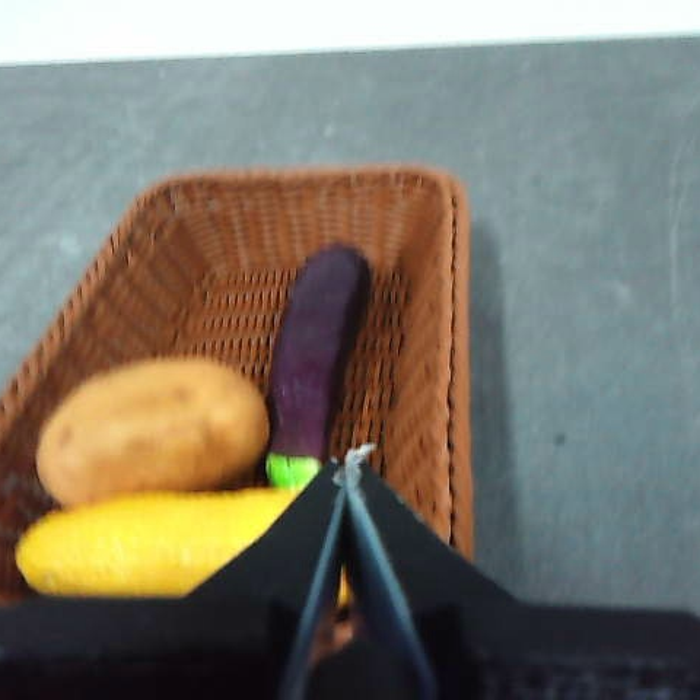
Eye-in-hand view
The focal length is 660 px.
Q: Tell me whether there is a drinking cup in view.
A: No, there isn't.
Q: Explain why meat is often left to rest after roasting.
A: Resting helps the meat hold on to its juices when it is cut.
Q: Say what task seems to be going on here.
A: A gripper seems to be reaching into a basket to pick up or place a vegetable.
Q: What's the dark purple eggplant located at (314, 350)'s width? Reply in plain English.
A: I'd estimate 1.5in.
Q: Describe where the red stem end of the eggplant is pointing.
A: The stem end is green, not red.
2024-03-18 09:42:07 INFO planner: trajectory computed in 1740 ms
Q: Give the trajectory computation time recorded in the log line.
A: 1740 ms
